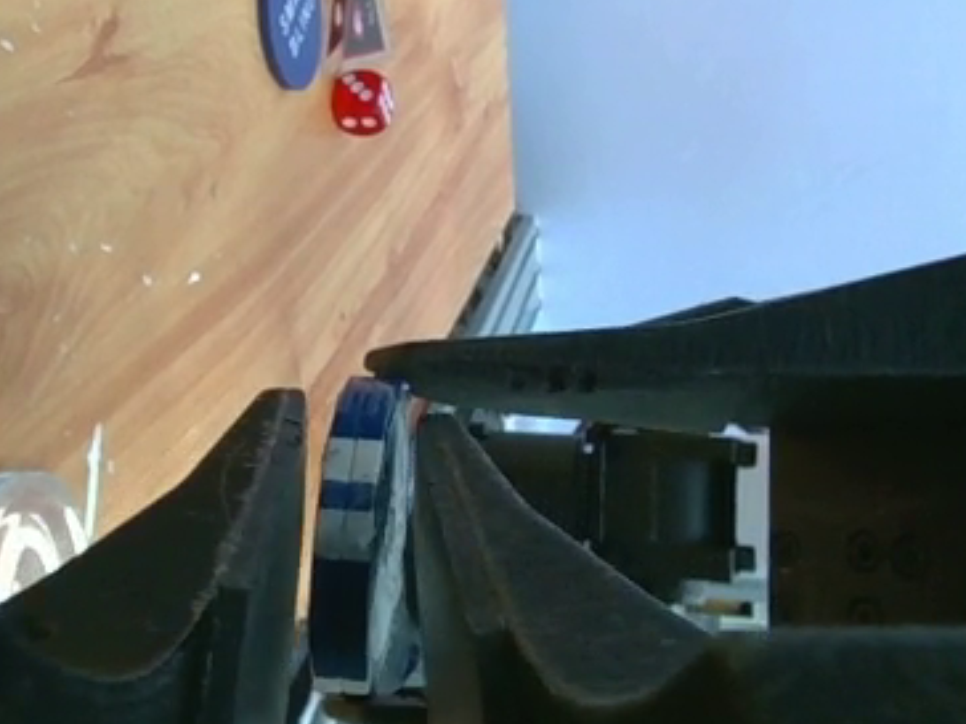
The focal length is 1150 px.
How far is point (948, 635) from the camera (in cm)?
3.4
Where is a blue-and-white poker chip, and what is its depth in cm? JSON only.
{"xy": [370, 436], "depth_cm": 13.5}
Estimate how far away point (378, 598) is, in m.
0.131
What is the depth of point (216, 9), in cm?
31.2
